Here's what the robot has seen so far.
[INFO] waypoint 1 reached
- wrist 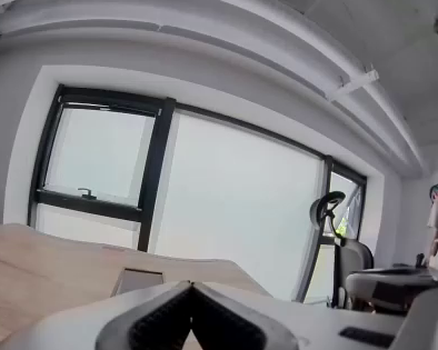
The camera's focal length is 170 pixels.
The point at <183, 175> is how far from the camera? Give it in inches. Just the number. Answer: 50.5
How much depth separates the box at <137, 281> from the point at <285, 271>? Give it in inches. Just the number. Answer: 45.8
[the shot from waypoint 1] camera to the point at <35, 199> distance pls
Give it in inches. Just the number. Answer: 31.6
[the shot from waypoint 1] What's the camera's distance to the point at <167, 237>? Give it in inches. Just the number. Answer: 46.5
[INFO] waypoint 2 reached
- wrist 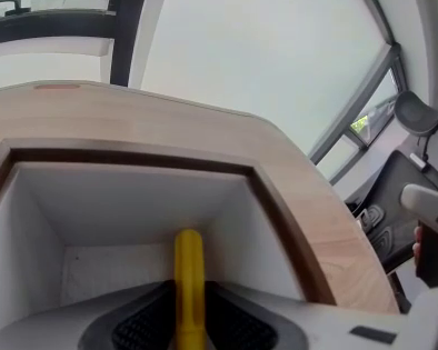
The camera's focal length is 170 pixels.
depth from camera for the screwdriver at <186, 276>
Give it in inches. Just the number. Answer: 3.8
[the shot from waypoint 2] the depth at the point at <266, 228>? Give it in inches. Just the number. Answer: 3.1
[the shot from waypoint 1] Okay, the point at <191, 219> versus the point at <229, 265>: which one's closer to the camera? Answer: point at <229, 265>
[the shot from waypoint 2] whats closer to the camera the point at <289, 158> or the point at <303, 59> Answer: point at <289, 158>
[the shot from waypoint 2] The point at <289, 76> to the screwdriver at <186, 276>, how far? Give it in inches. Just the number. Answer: 45.9
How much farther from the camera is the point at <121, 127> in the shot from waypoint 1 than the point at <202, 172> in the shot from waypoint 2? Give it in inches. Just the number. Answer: 42.0
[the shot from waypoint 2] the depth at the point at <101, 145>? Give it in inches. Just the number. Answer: 2.2
